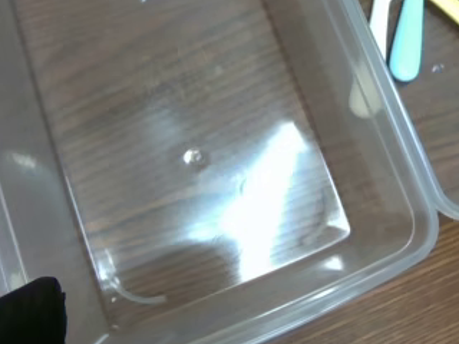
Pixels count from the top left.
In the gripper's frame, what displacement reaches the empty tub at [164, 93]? Left 8.7 centimetres, down 3.8 centimetres, forward 22.1 centimetres
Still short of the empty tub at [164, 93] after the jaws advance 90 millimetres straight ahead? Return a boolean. True
